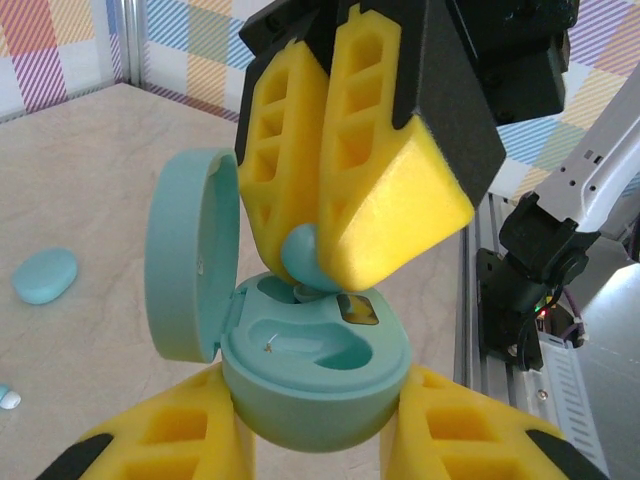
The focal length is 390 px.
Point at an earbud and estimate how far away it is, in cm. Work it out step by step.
Location: (300, 256)
Endpoints: (292, 230), (318, 290)
Apparent size = √((318 - 292)² + (290 - 230)²) = 65 px
Actual size ≈ 1.5 cm
Distance = focal length × actual size / apparent size = 390 × 1.5 / 65 = 9.0 cm
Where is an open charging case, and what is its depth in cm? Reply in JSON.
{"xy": [312, 372], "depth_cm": 6.7}
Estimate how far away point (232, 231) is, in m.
0.10
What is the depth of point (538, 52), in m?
0.11
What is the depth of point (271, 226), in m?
0.10
